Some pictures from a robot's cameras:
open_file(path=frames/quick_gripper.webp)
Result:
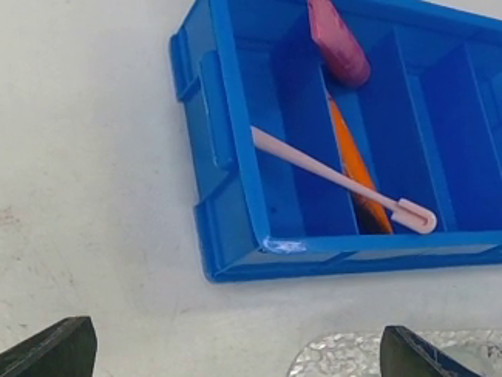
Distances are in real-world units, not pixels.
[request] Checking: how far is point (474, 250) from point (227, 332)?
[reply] About 211 mm.
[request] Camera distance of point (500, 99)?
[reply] About 602 mm.
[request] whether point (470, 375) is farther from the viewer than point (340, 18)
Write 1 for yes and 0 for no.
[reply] 0
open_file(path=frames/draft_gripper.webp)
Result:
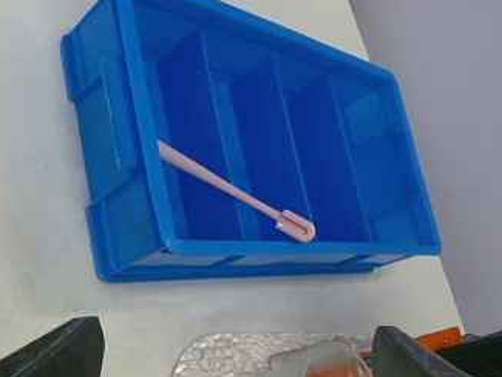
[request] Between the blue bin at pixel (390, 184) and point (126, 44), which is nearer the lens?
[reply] Point (126, 44).
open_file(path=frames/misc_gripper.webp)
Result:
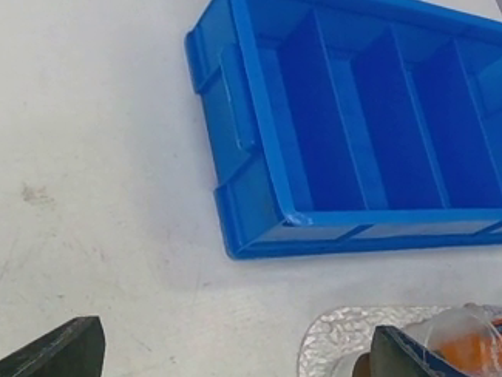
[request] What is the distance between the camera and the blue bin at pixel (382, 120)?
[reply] About 543 mm.
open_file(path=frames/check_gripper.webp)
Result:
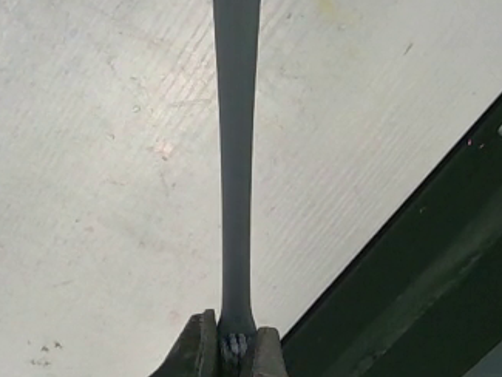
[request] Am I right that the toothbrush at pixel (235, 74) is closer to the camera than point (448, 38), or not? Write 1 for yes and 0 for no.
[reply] 1
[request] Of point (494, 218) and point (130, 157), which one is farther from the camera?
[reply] Point (494, 218).
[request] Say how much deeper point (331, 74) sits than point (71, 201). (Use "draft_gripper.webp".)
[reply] About 184 mm.
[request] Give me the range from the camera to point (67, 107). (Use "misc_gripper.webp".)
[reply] About 422 mm.
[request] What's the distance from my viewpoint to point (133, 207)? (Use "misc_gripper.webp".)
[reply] About 416 mm.
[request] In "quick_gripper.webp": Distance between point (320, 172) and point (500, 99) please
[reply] About 283 mm.
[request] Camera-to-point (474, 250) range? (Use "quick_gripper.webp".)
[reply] About 473 mm.
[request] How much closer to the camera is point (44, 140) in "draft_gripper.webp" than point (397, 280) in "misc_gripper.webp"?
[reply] 90 mm.
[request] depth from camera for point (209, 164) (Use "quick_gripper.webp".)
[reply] About 407 mm.
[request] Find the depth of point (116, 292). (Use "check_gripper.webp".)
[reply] About 322 mm.
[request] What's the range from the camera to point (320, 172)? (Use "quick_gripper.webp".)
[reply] About 413 mm.
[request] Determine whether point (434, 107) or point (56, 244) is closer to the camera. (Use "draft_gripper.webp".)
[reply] Point (56, 244).
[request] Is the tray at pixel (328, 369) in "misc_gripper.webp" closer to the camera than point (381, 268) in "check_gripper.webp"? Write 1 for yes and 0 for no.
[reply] 0
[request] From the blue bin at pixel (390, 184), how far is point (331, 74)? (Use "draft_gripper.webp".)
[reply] About 128 mm.
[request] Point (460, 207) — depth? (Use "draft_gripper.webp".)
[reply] About 794 mm.
